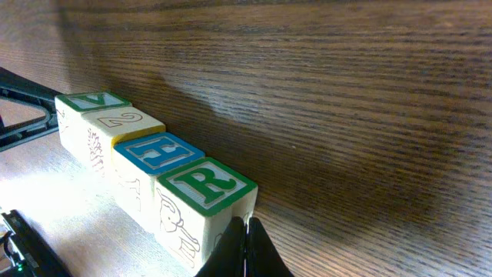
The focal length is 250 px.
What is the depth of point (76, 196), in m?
0.25
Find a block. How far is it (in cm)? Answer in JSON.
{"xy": [205, 195], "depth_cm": 9.1}
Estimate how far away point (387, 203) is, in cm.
7.7
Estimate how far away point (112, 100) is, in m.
0.14
